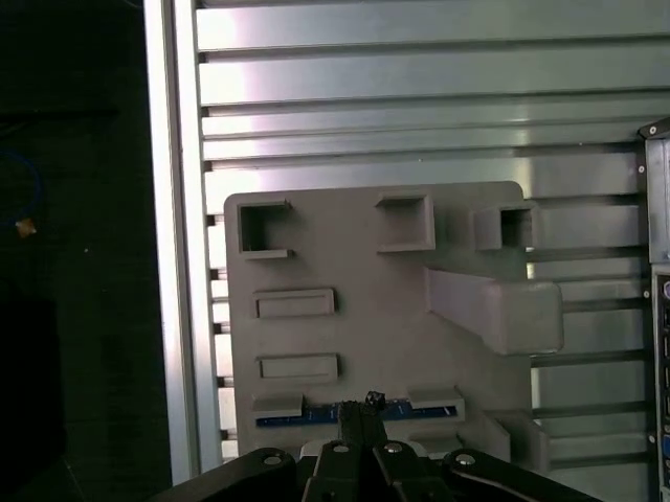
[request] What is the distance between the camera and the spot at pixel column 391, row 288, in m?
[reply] Around 0.299 meters.
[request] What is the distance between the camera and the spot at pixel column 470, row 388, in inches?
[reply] Around 11.9 inches.
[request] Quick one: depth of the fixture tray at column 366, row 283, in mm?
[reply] Around 299 millimeters.
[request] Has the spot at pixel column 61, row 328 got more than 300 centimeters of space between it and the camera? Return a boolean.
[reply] False
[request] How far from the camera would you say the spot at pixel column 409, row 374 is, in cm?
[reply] Around 30.1 centimeters.
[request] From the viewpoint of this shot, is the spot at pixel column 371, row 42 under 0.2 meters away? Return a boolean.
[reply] False
